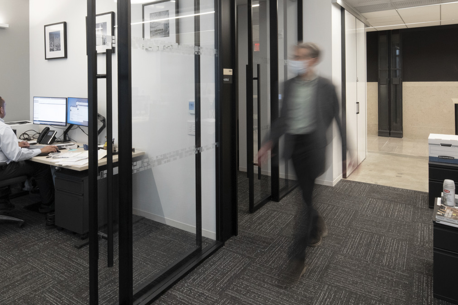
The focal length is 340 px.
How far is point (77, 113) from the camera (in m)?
3.736
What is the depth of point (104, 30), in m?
1.731
